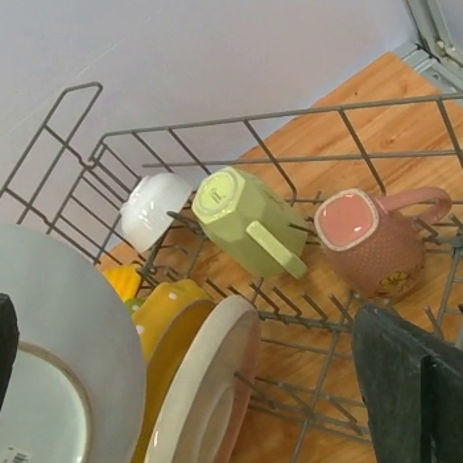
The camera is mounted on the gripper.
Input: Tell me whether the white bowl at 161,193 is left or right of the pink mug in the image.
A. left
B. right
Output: A
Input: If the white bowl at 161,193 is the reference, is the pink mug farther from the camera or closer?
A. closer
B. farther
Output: A
